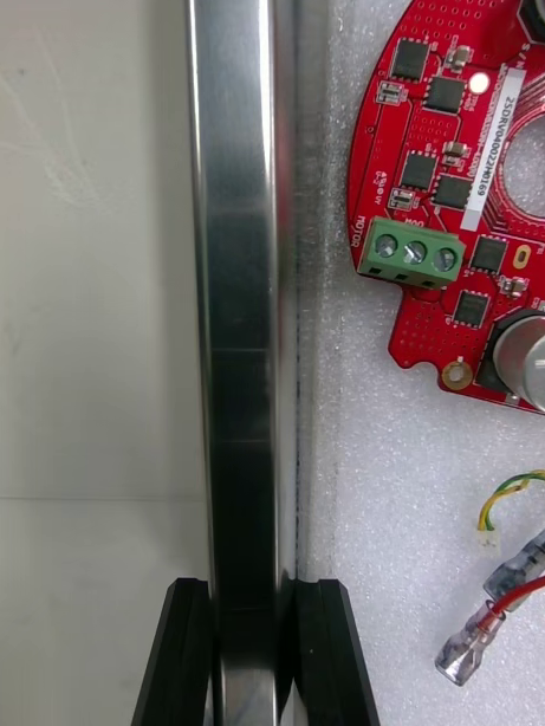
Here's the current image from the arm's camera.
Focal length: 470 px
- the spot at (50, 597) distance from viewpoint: 4 in
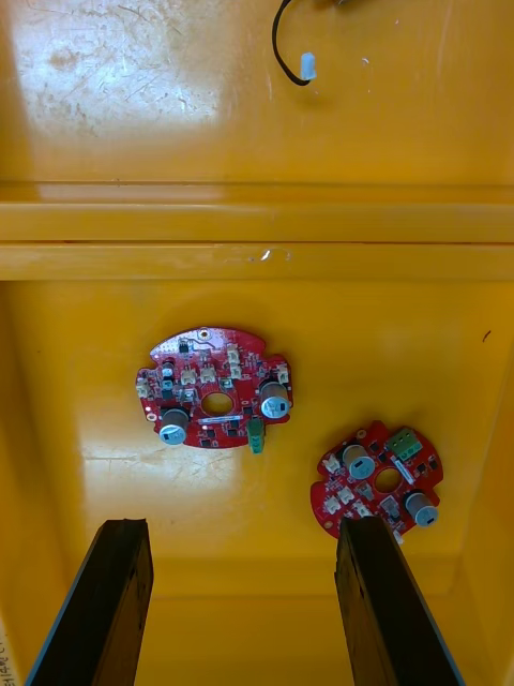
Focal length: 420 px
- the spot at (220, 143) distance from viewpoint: 8 in
